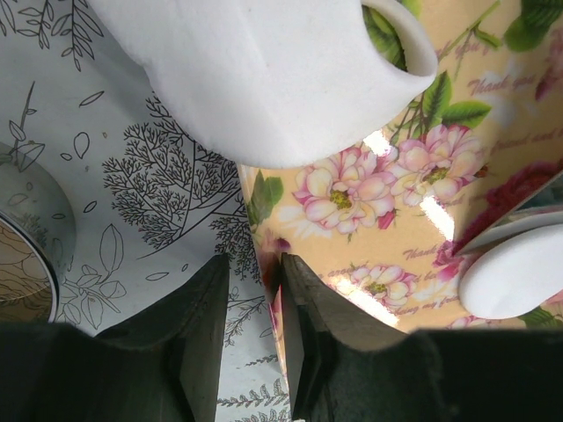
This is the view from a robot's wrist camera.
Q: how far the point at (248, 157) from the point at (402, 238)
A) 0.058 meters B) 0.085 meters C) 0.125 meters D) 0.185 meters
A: B)
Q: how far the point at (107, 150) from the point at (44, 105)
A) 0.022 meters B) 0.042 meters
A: A)
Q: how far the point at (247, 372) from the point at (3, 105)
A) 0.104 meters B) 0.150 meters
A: B)
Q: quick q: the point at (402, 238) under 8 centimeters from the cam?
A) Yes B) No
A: B)
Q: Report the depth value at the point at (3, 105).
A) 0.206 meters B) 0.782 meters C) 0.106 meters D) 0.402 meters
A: C)
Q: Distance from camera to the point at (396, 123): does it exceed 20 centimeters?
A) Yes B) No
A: B)
